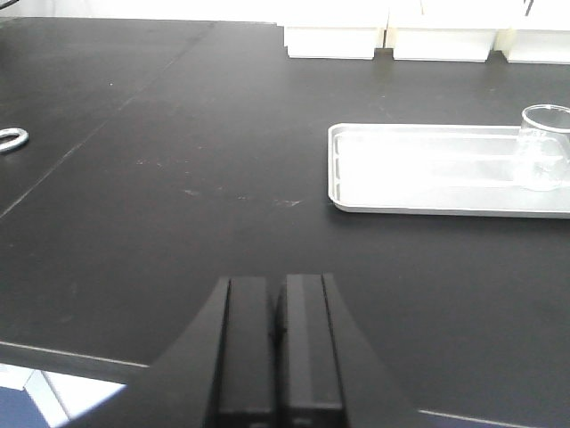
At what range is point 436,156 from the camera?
461mm

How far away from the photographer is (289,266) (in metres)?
0.342

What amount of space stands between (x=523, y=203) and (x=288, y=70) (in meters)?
0.414

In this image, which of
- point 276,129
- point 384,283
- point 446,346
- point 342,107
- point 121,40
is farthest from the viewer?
point 121,40

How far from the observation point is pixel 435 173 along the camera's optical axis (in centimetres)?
43.7

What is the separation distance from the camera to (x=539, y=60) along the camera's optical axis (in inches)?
26.46

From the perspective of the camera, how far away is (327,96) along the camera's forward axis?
0.604 meters

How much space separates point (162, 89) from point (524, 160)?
478mm

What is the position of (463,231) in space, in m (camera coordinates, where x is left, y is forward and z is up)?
(-0.157, 0.366, -0.031)

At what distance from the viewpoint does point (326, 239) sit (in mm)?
364

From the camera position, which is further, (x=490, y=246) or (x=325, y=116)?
(x=325, y=116)

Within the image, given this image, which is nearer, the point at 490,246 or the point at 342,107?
the point at 490,246

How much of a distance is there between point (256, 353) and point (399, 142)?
432 mm

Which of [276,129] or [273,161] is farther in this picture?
[276,129]

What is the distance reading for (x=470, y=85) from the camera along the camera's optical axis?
0.614 m

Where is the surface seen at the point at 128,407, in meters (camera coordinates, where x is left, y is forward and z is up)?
(0.022, 0.066, -0.032)

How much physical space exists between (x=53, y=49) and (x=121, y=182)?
544mm

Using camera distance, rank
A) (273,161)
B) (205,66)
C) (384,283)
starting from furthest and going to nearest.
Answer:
(205,66) > (273,161) > (384,283)

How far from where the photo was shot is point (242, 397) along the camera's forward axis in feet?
0.256

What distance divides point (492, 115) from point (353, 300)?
35.3 centimetres

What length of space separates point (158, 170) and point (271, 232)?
158 mm

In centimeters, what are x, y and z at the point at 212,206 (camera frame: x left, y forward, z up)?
(5.8, 40.8, -1.1)

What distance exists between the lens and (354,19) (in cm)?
68.4
